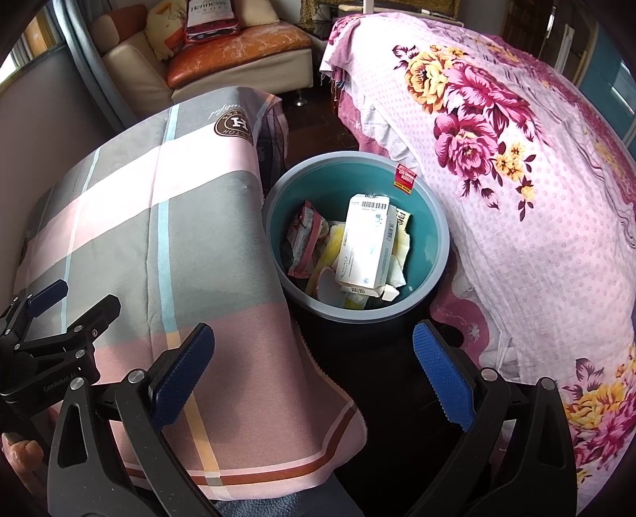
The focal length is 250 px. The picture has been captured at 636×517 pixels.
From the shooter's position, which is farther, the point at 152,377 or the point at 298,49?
the point at 298,49

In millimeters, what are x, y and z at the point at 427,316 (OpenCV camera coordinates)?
(264, 141, 513)

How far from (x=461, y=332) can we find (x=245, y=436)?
51.1cm

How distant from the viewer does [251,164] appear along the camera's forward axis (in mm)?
276

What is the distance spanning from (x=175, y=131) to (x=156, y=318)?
0.297 metres

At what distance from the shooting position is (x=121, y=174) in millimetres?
285

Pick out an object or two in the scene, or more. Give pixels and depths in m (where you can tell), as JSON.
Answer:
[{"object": "pink floral cloth", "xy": [536, 198]}, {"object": "teal trash bin", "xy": [431, 222], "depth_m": 0.302}, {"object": "dark floor", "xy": [378, 377], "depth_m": 0.486}, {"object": "sofa", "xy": [223, 52]}, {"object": "barcode", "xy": [375, 205], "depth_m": 0.340}, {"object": "red Hennessy bag", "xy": [210, 15]}]

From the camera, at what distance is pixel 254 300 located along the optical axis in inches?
7.72

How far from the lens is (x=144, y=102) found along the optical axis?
0.680m

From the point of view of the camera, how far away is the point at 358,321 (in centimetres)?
23.8

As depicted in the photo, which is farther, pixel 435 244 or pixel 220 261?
pixel 435 244

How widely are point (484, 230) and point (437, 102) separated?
0.701ft

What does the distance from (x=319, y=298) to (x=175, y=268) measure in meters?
0.184

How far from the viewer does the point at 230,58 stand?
69.9 cm

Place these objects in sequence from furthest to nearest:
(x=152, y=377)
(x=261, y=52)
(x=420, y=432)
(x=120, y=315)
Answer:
(x=261, y=52) → (x=420, y=432) → (x=120, y=315) → (x=152, y=377)

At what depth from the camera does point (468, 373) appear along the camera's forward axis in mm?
64

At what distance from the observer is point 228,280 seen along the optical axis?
0.204 meters

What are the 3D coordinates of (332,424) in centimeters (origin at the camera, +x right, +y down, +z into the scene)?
(1.9, 16.9, 20.2)
